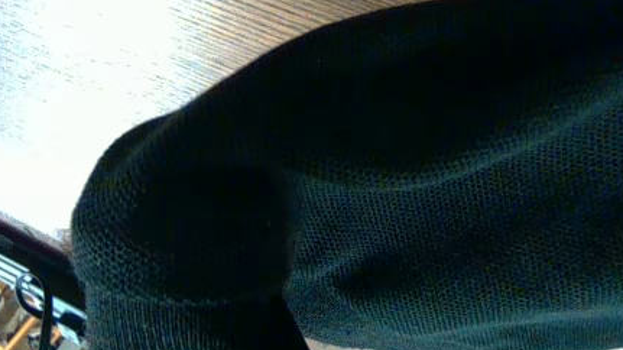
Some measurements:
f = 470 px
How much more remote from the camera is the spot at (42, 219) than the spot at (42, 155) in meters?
0.06
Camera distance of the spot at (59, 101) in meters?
0.20
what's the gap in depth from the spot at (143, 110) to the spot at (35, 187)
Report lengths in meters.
0.09
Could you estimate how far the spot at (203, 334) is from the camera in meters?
0.07
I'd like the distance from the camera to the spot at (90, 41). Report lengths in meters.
0.17
